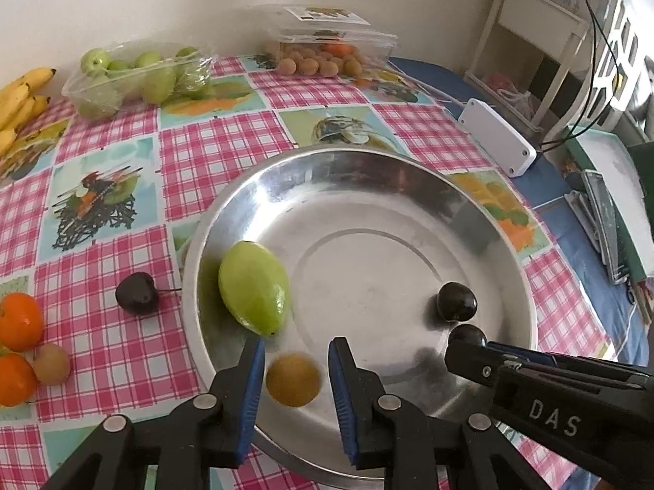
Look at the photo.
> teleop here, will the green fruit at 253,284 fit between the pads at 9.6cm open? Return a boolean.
true
